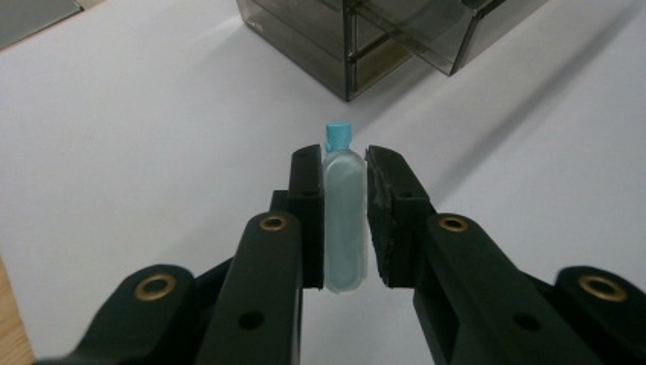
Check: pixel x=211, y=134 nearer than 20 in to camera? Yes
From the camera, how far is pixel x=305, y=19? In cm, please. 20.5 cm
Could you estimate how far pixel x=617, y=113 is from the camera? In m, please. 0.214 m
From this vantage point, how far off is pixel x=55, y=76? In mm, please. 272 mm
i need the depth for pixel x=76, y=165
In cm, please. 22.6 cm
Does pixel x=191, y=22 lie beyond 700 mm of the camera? No
